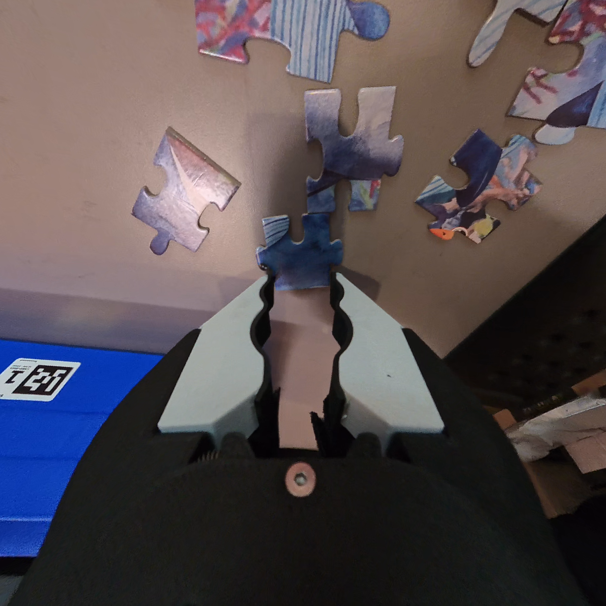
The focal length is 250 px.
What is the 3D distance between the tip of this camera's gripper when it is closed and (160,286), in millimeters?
88

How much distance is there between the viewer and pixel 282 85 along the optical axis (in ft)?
0.31

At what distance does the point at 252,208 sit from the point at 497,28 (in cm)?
10.7

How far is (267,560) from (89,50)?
15.2cm

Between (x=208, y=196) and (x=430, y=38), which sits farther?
(x=208, y=196)

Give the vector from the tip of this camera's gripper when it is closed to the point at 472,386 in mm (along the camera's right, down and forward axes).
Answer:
(134, 81, 50)

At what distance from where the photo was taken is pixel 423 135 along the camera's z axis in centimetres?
10.5

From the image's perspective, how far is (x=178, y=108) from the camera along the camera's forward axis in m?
0.10

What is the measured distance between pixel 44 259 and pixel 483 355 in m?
0.28

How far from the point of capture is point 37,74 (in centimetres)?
9.1

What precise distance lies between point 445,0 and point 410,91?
0.02 m

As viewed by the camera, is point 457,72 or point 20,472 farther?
point 20,472

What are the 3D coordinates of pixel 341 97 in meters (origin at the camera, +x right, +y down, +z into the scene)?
(0.015, -0.078, 0.097)

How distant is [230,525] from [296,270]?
0.392 ft

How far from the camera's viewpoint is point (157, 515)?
1.75 inches

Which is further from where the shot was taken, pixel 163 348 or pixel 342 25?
pixel 163 348

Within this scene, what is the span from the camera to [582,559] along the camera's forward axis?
210mm

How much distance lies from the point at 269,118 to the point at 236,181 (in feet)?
0.10

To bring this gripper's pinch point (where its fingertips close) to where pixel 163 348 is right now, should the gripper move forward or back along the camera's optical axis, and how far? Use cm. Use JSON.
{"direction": "forward", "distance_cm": 4.7}

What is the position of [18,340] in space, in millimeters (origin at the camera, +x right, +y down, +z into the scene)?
(-213, 28, 190)

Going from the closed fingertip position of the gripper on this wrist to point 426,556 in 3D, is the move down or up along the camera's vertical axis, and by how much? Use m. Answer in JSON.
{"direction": "down", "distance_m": 0.056}

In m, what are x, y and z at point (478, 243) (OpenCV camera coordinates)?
(0.095, -0.032, 0.138)

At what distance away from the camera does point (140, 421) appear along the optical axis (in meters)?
0.06

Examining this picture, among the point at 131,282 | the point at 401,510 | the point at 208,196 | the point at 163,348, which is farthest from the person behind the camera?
the point at 163,348

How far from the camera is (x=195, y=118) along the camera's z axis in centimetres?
10.0

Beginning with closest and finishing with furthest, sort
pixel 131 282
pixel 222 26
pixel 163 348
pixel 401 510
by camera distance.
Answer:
pixel 401 510 → pixel 222 26 → pixel 131 282 → pixel 163 348

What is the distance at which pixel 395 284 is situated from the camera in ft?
0.51
